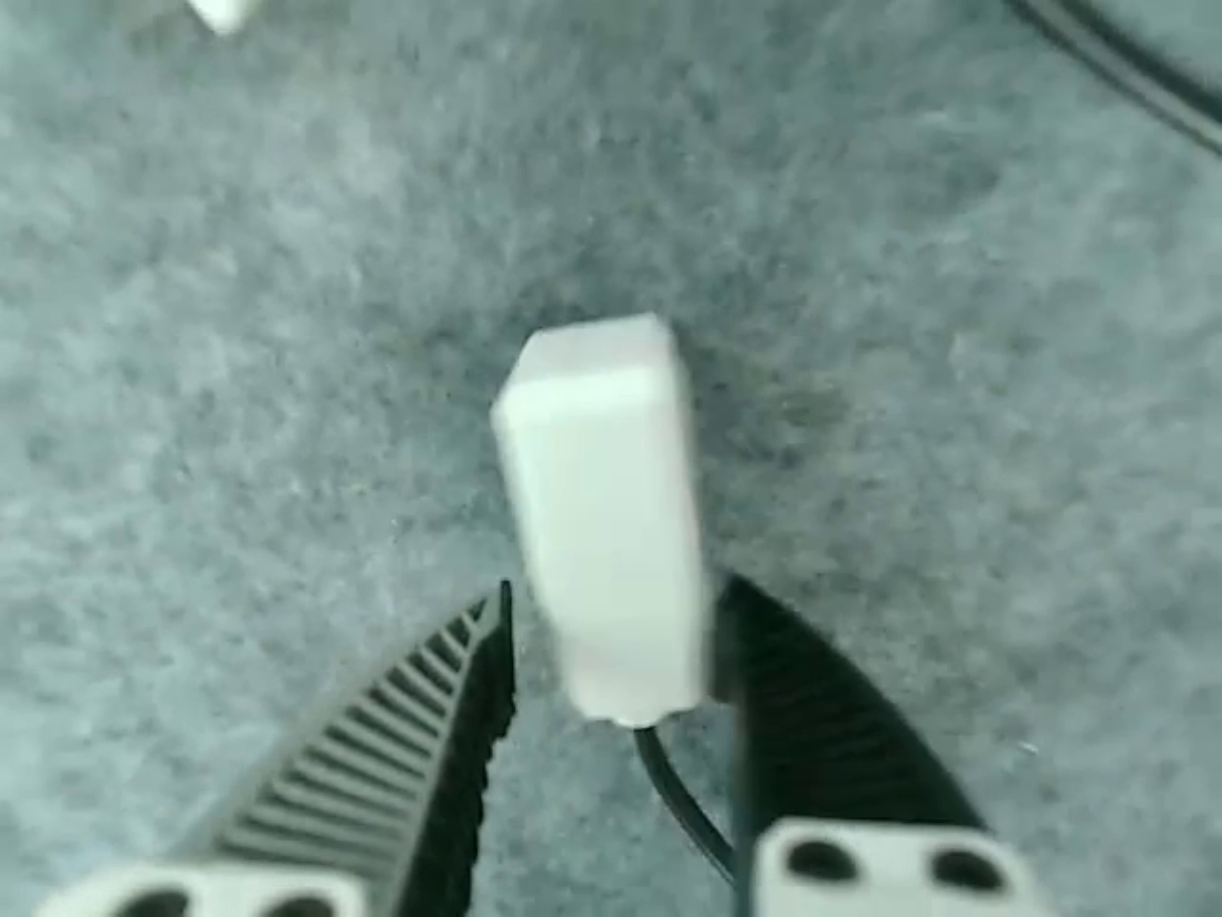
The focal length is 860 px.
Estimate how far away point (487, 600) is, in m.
0.116
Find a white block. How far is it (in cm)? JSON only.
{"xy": [600, 499], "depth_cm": 10.5}
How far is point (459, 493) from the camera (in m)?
0.133
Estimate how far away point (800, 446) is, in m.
0.133
